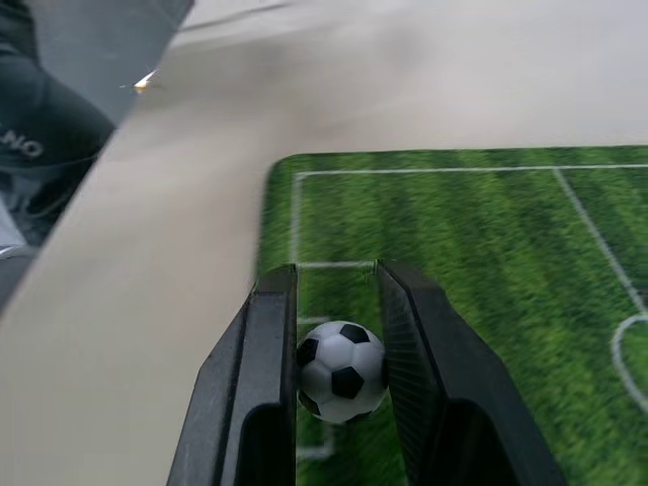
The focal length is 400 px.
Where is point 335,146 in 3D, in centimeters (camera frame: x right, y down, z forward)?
(0.8, -4.5, 18.8)

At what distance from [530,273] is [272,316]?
0.101 metres

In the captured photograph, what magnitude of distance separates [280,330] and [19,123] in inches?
22.67

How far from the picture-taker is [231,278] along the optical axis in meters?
0.147

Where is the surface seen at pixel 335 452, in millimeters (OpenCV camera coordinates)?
(4, 52, 99)

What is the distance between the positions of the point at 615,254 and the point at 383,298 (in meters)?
0.097

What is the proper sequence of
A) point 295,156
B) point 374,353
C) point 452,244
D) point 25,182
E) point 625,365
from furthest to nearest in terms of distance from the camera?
point 25,182
point 295,156
point 452,244
point 625,365
point 374,353

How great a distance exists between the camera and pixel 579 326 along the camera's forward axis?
0.394 ft

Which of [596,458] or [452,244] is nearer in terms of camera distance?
[596,458]

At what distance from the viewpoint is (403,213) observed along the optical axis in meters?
0.157

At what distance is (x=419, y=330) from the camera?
6.8 centimetres

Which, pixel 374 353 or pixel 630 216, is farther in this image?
pixel 630 216

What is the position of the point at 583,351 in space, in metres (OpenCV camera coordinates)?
(0.077, 0.032, 0.115)

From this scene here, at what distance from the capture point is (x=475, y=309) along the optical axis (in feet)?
0.416

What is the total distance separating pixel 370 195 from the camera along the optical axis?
0.541ft

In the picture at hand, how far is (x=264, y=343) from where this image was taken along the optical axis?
0.066 m

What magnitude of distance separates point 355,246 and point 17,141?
53.9cm

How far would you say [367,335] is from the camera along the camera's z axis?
0.291 ft

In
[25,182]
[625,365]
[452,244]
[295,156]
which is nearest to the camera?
[625,365]

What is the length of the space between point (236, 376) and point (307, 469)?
50 mm

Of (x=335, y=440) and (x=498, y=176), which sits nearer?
(x=335, y=440)

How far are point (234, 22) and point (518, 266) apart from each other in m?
0.266

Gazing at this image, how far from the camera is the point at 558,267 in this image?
13.4 cm
